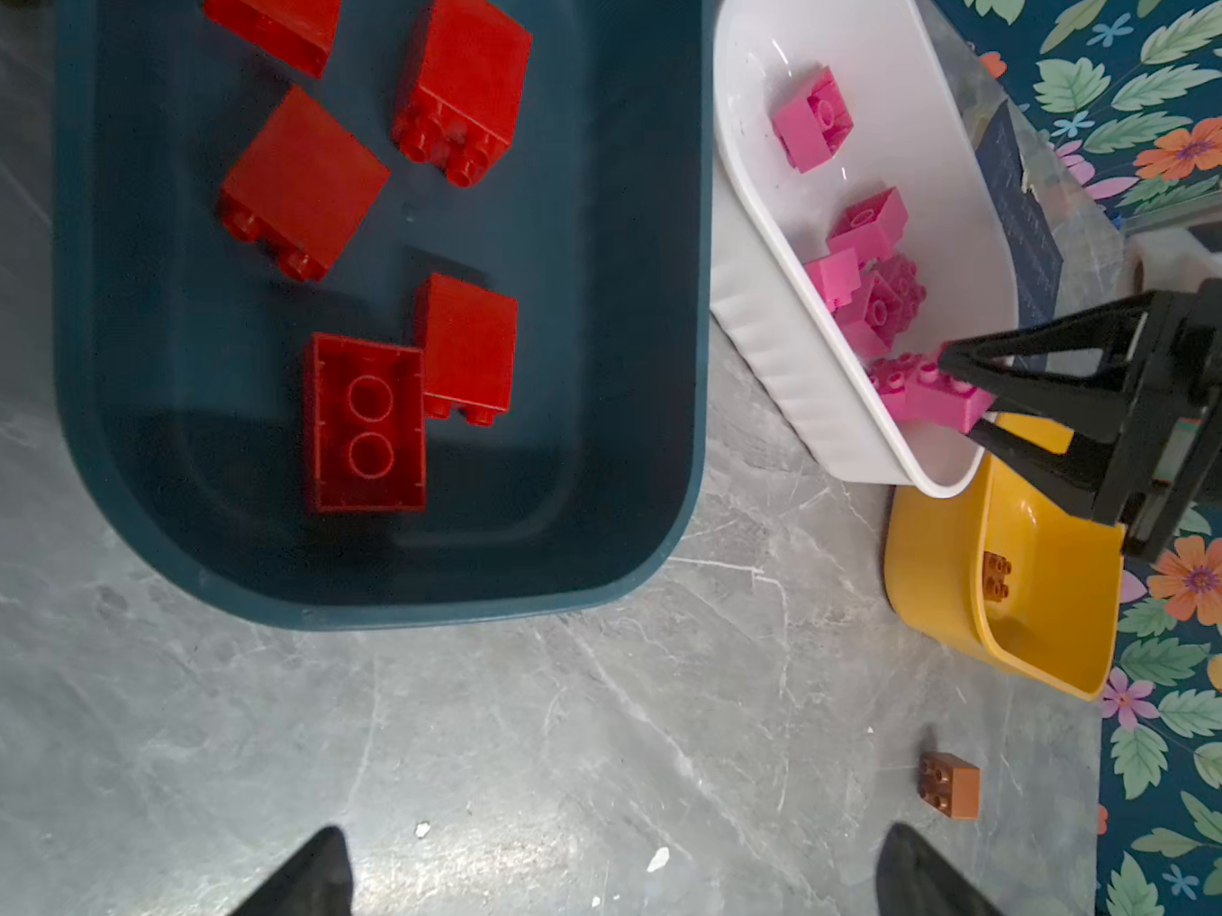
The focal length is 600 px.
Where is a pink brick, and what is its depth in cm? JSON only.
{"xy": [814, 122], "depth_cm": 30.7}
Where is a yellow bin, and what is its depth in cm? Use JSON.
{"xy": [1043, 632], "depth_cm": 48.2}
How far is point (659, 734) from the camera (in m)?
0.279
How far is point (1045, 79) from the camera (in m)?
0.516
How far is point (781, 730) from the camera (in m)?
0.330
